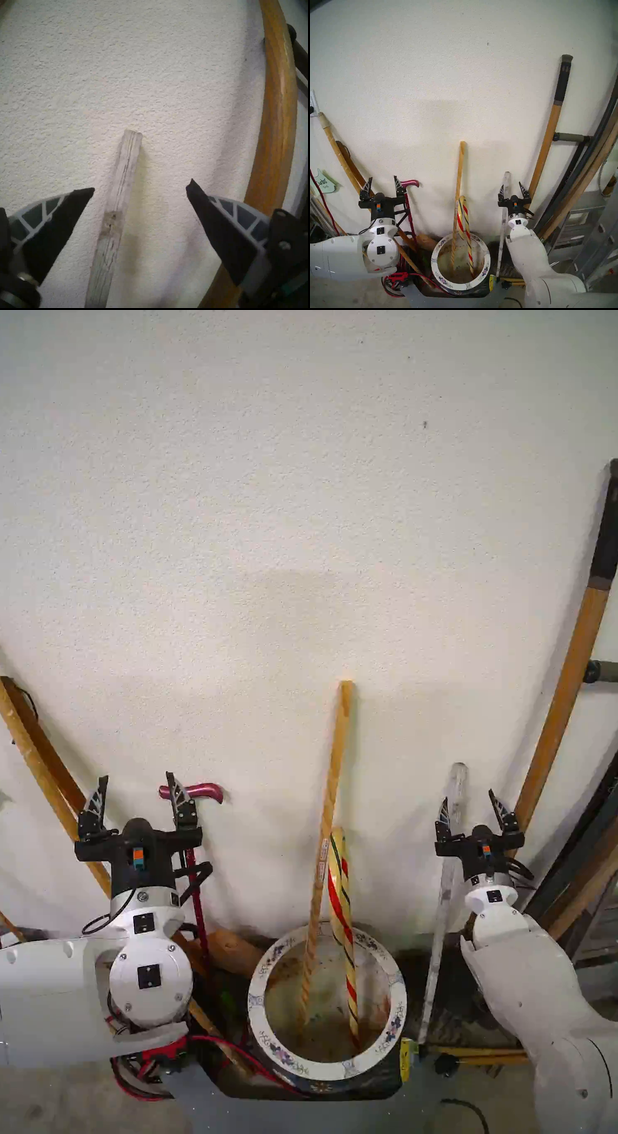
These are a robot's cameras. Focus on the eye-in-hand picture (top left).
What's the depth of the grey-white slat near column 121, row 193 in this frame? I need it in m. 0.129 m.
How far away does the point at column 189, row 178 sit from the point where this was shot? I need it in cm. 18.5 cm.
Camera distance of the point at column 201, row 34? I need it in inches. 6.8 in.
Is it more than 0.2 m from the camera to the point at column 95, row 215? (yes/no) No.
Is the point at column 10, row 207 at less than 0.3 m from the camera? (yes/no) Yes.
